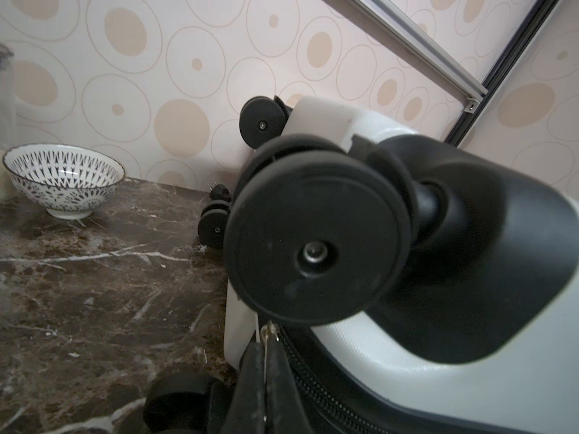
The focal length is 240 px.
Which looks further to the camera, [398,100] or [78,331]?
[398,100]

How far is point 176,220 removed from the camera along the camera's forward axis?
0.370 metres

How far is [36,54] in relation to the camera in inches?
12.44

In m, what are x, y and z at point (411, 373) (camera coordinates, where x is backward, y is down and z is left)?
(-0.103, 0.059, -0.048)

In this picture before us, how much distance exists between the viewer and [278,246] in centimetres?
7.3

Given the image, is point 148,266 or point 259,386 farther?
point 148,266

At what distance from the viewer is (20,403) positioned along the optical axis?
13.9 centimetres

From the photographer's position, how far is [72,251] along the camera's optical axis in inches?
9.52

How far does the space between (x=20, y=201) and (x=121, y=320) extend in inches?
8.22

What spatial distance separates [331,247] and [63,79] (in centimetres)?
49.8

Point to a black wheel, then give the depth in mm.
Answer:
(314, 252), 80 mm

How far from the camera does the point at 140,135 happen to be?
0.429 meters

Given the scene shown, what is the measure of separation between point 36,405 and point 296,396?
0.196 metres

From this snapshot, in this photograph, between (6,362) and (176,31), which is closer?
(6,362)

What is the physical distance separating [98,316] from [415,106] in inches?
31.54

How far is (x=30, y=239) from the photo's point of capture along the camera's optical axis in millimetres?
229

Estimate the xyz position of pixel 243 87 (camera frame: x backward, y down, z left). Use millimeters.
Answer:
(-476, -241, 94)

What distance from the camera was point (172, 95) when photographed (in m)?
0.424
